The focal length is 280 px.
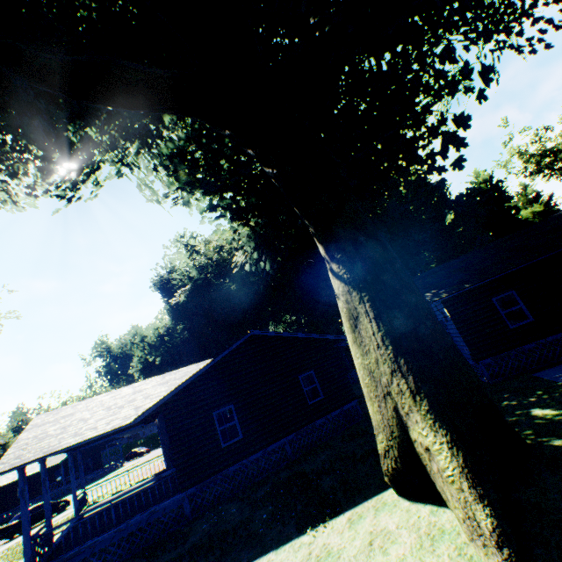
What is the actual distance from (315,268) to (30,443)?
21.2 metres

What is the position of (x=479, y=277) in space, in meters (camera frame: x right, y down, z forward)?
(9.63, -0.19, 13.61)

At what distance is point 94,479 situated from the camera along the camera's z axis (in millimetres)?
45031

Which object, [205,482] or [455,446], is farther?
[205,482]

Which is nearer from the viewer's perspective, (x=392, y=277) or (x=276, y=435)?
(x=392, y=277)

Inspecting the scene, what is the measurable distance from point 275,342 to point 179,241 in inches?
729

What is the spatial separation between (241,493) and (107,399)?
869 centimetres

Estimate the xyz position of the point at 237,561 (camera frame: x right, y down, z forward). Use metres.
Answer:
(-1.15, 7.40, 7.41)

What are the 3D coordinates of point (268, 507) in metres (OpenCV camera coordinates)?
(-0.44, 7.93, 9.82)

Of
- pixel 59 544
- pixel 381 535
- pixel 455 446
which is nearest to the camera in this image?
pixel 455 446

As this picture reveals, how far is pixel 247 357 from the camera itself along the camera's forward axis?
1528 cm

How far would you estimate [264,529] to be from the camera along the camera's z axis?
8.45 metres

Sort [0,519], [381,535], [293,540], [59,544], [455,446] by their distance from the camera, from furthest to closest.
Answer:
[0,519], [59,544], [293,540], [381,535], [455,446]

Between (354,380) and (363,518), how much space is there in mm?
27553

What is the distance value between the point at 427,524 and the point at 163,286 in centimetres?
3301

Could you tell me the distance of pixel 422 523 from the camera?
6051 mm

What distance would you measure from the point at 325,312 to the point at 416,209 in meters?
16.7

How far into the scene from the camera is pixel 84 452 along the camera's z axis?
5041 cm

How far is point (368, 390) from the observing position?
8086mm

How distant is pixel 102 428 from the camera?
37.8ft

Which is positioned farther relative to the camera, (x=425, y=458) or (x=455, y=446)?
(x=425, y=458)

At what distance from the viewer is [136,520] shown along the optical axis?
35.4ft

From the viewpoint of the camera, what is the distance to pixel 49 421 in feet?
44.6
